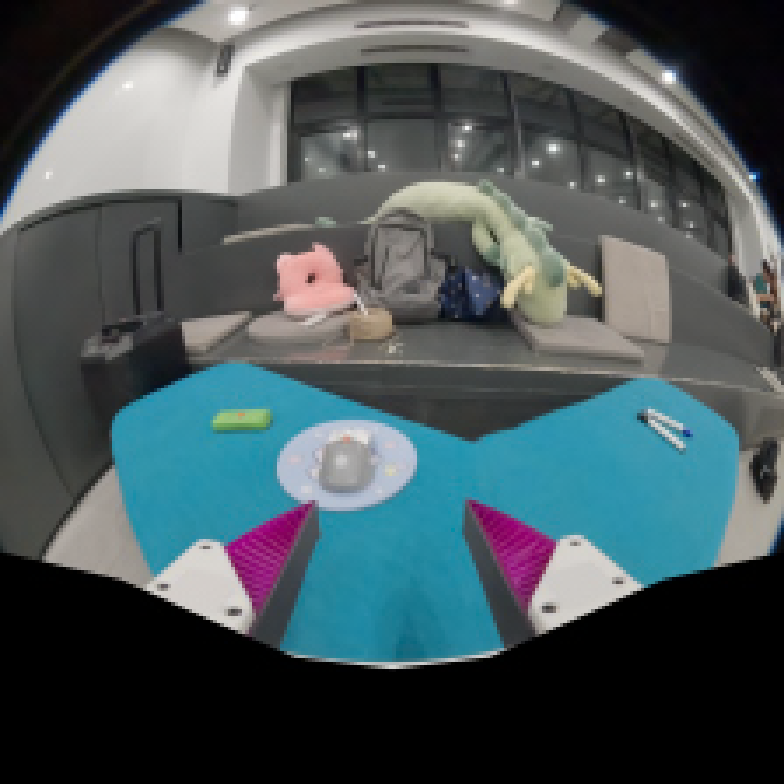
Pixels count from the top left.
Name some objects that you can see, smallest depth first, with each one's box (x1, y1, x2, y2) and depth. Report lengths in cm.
- gray computer mouse: [318, 438, 374, 494]; 36.3 cm
- round blue mouse pad: [276, 420, 416, 511]; 42.8 cm
- green eraser: [214, 410, 273, 430]; 49.0 cm
- gray seat cushion: [511, 308, 644, 364]; 87.8 cm
- green dragon plush toy: [360, 178, 602, 326]; 97.4 cm
- gray seat cushion: [248, 312, 350, 346]; 98.0 cm
- gray seat cushion: [182, 312, 252, 354]; 101.2 cm
- gray backpack: [357, 210, 444, 322]; 106.3 cm
- dark blue bag: [438, 266, 508, 322]; 107.2 cm
- pink plush neck pillow: [273, 245, 354, 318]; 122.3 cm

